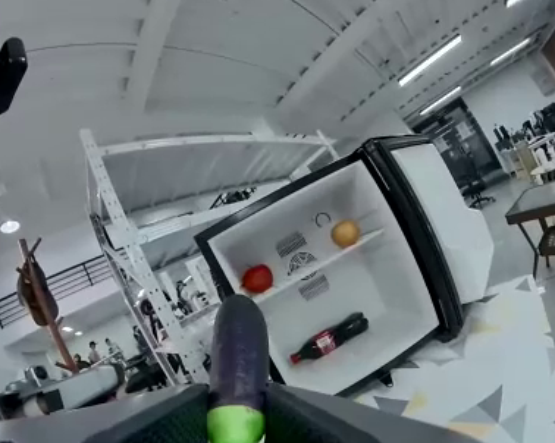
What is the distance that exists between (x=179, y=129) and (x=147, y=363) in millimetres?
2335

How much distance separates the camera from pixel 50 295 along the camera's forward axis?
56.2 centimetres

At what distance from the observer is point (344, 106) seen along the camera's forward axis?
151.42 inches

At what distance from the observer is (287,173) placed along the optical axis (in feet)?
7.82

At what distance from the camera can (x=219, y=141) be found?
1.19 m

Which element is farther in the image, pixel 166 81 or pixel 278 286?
pixel 166 81

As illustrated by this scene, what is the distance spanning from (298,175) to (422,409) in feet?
7.73

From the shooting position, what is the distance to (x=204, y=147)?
3.801 feet

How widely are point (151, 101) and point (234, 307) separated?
2238 millimetres

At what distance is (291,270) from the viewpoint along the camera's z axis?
63.0 cm

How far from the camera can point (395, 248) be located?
50.5 centimetres

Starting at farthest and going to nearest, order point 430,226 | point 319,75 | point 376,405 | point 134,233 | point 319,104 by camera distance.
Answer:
1. point 319,104
2. point 319,75
3. point 134,233
4. point 430,226
5. point 376,405

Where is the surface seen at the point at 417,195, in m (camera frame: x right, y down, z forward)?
(0.298, -0.064, 0.457)

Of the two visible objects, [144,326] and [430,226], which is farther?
[144,326]

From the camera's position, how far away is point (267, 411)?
3.19 inches

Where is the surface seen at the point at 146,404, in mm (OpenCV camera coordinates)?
(-49, 68, 56)

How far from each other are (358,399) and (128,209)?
145.0 centimetres
